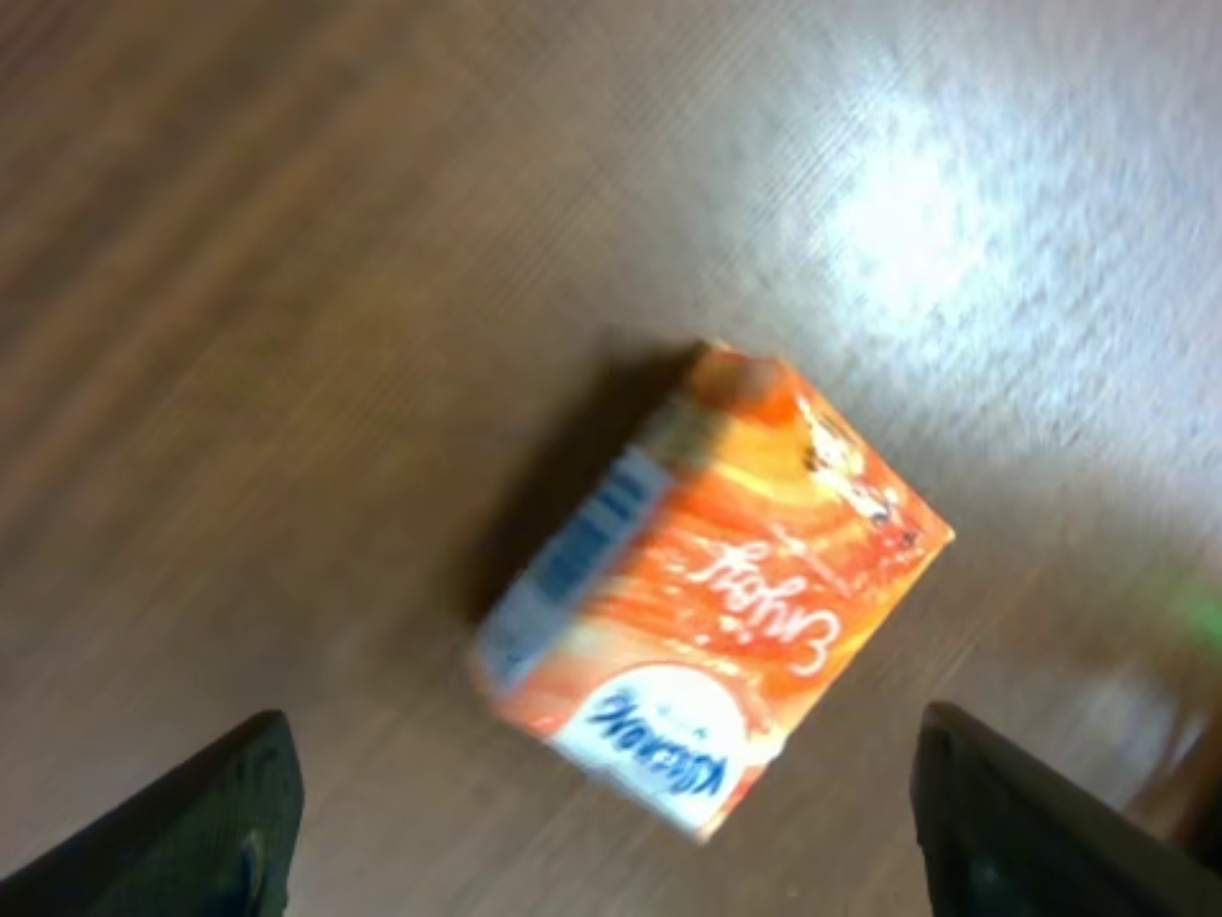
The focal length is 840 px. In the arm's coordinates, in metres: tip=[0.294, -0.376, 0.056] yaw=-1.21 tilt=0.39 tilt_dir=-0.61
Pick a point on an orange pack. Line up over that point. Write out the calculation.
Orange pack: at (698, 605)
Going straight down, the gripper lands at: (497, 563)
Error right in the picture ≈ 0.028 m
Error up in the picture ≈ -0.001 m
Picture right, in the arm's axes = (cos(yaw), sin(yaw)) = (cos(-1.21), sin(-1.21)) = (0.353, -0.936)
Picture up, in the arm's axes = (-sin(yaw), cos(yaw)) = (0.936, 0.353)
Move = error right × picture right + error up × picture up = 0.028 × (0.353, -0.936) + (-0.001) × (0.936, 0.353) = (0.009, -0.027) m
Target = tip + move = (0.294, -0.376) + (0.009, -0.027) = (0.303, -0.403) m
Distance to move = √(0.009² + (-0.027)²) = 0.028 m
Lined up to begin with (within 0.02 m)? 0.028 ≥ 0.02, so no
